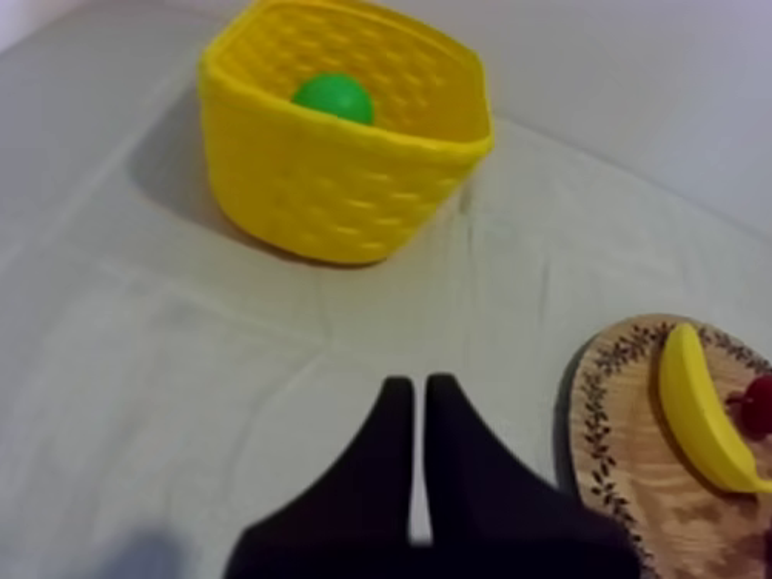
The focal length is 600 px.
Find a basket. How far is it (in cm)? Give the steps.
Position in the image: (327, 193)
Endpoints: (202, 133), (493, 133)
Apparent span = 493 - 202 = 291 px
Actual span ≈ 18.9 cm
Distance = focal length · actual span / apparent span = 600 · 18.9 / 291 = 39.0 cm
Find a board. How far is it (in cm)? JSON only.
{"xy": [624, 451], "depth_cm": 37.8}
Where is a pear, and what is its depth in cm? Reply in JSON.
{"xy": [336, 96], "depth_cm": 45.3}
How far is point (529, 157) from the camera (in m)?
0.639
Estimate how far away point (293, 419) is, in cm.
32.3
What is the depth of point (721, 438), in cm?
38.1
